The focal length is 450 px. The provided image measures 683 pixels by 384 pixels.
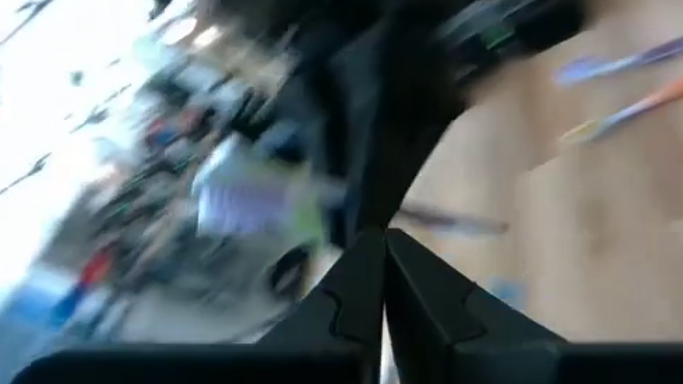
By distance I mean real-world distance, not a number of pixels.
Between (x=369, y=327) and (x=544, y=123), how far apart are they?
428 millimetres

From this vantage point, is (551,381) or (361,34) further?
(361,34)

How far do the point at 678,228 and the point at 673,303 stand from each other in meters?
0.049

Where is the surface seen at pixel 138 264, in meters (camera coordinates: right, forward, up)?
(-1.588, 3.576, -0.567)

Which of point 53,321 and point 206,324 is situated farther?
point 206,324

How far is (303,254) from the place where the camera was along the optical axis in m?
0.766

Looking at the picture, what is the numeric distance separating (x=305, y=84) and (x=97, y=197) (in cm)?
371.7

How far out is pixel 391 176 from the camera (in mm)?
177

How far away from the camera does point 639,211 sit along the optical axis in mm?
310

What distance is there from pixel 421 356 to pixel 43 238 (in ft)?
12.976

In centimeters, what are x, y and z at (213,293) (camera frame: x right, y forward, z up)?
(-107.7, 383.8, -85.2)

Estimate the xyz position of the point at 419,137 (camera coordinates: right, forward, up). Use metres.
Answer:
(0.032, 0.186, 0.023)

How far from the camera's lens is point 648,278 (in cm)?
28.3

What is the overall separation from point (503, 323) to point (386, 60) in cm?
12.9

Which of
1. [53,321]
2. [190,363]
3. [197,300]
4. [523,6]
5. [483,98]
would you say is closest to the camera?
[190,363]

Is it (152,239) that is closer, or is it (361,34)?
(361,34)

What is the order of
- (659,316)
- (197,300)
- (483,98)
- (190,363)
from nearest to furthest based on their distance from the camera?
(190,363)
(659,316)
(483,98)
(197,300)

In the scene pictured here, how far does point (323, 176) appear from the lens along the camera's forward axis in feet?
0.618

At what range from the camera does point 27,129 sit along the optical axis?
3.203 meters

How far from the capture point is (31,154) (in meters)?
3.241

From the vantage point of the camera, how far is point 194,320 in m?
3.782

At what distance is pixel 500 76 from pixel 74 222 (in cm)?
364.1

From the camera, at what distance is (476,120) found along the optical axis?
541 millimetres
